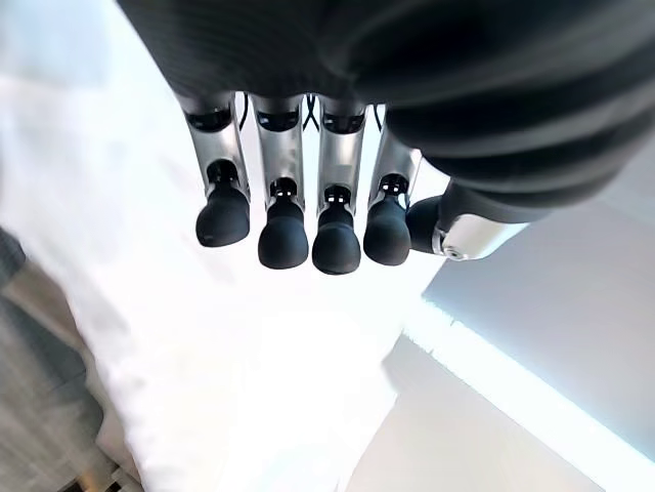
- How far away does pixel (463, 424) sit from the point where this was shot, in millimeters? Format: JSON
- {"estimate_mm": 1262}
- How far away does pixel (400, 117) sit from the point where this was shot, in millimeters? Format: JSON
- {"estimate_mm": 79}
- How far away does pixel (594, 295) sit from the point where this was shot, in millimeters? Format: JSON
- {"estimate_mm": 1192}
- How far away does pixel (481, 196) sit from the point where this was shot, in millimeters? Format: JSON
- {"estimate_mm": 109}
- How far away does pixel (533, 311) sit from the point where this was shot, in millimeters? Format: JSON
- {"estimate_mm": 1315}
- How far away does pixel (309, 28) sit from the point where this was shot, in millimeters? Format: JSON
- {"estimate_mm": 64}
